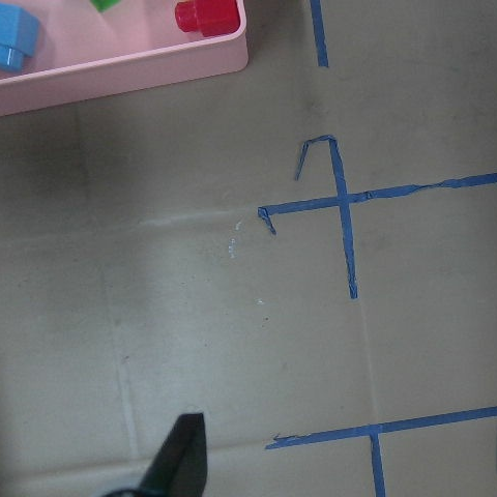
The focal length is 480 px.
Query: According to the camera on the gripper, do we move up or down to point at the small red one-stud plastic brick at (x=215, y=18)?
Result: Up
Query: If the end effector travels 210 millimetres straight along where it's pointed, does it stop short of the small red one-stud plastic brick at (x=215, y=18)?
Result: Yep
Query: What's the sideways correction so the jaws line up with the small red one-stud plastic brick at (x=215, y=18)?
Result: Left 105 millimetres
